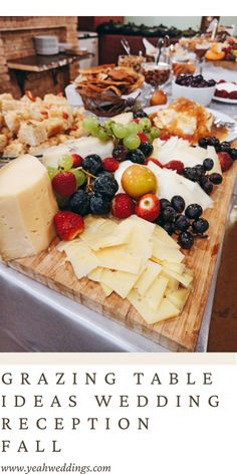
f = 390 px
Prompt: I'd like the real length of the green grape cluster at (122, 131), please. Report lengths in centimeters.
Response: Approx. 11.7 cm

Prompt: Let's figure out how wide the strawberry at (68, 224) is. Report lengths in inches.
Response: Approx. 1.4 in

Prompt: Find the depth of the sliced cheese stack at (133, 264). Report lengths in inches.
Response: Approx. 17.3 in

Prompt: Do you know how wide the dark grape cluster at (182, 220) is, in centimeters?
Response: Approx. 7.4 cm

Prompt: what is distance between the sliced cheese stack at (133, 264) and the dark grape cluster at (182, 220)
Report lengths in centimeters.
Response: Approx. 10.5 cm

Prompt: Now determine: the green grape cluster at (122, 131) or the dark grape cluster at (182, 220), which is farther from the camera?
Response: The green grape cluster

